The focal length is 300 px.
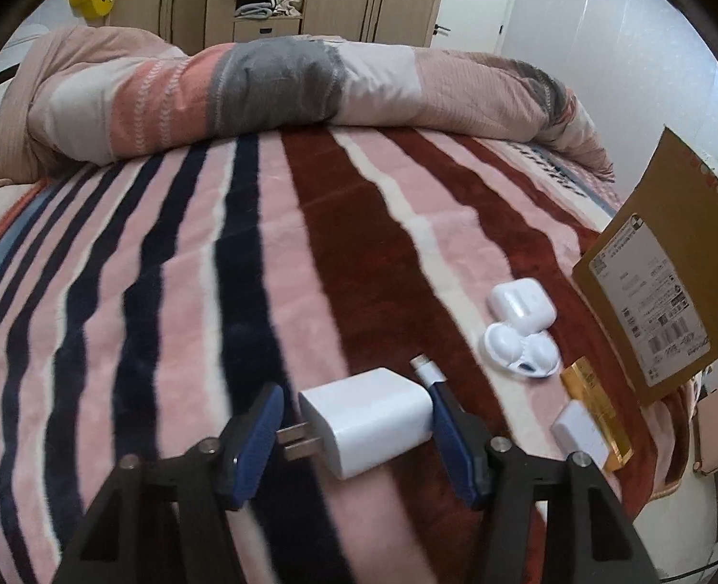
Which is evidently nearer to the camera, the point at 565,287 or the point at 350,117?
the point at 565,287

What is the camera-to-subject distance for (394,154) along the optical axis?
1.142 ft

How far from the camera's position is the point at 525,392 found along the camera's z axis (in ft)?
0.50

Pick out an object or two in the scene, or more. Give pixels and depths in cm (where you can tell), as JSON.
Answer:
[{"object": "white charger plug", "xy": [370, 420], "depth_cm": 9.2}, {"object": "gold box", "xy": [595, 408], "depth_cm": 13.7}, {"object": "white open earbud case", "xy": [522, 329], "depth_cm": 17.0}, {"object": "rolled duvet", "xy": [284, 91], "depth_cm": 32.7}, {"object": "small white box", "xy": [579, 434], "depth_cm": 12.4}, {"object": "cardboard box", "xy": [663, 292]}]

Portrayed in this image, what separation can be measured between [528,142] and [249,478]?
85.8cm

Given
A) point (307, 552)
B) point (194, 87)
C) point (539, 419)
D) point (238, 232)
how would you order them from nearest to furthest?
point (307, 552), point (539, 419), point (238, 232), point (194, 87)

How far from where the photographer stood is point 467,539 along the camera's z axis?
95 millimetres

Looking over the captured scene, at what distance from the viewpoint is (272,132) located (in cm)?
38.3

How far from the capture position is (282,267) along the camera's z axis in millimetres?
184

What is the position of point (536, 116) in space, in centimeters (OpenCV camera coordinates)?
(42.2, -42.7, 51.5)

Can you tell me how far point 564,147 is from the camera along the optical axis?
611mm

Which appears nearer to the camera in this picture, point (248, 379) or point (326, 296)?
point (248, 379)

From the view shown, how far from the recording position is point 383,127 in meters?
0.44

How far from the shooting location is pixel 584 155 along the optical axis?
0.62m

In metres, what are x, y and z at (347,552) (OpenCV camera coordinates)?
(-0.004, 0.111, 0.089)

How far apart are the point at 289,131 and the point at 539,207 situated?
36.2 cm

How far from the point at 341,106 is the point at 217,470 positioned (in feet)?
1.46

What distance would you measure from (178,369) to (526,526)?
0.532 feet
